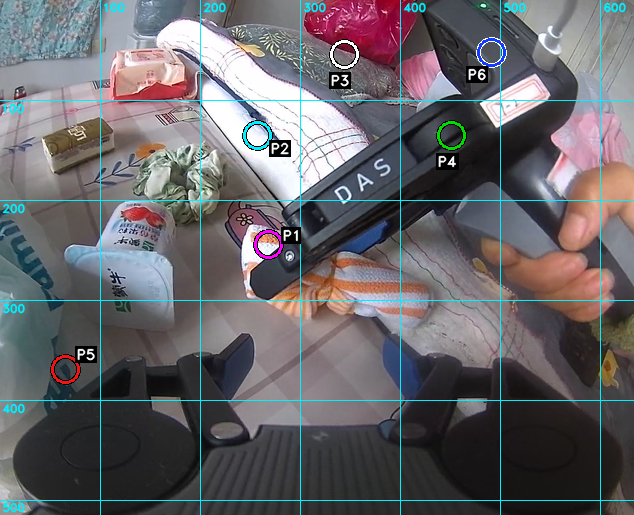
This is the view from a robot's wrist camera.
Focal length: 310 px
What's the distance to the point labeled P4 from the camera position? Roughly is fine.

About 8cm from the camera.

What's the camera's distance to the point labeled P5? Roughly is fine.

I'd estimate 12cm.

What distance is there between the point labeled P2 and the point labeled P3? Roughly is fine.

Roughly 41cm.

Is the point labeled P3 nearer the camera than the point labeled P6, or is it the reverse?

The point labeled P6 is closer.

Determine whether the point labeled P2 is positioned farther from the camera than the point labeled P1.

yep

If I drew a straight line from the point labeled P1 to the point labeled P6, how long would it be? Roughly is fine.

~15cm

